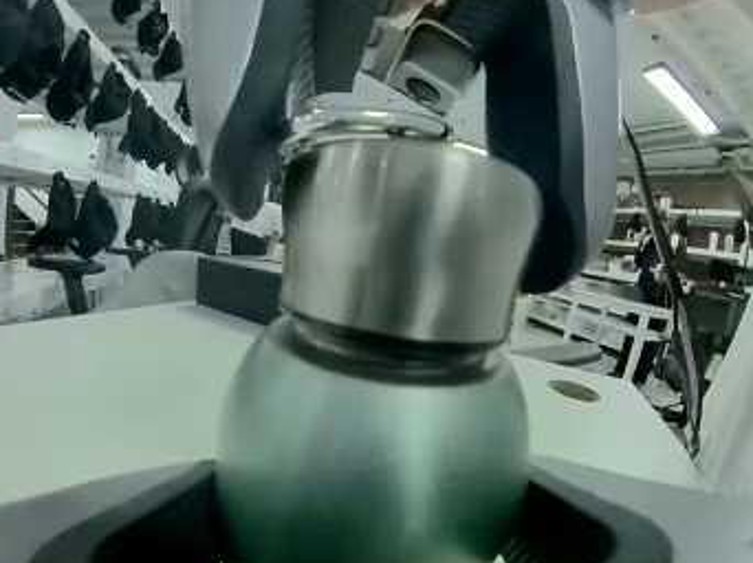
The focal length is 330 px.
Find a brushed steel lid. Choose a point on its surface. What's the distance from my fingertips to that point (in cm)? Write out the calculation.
Where the fingertips would meet: pixel (385, 452), depth ≈ 11.0 cm
Brushed steel lid: pixel (410, 236), depth ≈ 6.2 cm
Forward = object depth - fingertip depth = 6.2 - 11.0 = -4.8 cm
Right of the fingertips ≈ 0.1 cm
Down from the fingertips ≈ -6.5 cm
Distance = sqrt(forward^2 + right^2 + down^2) = sqrt((-4.8)^2 + 0.1^2 + (-6.5)^2) = 8.1 cm
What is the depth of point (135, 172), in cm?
134.2
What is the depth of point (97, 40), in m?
0.721
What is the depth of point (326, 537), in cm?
6.4
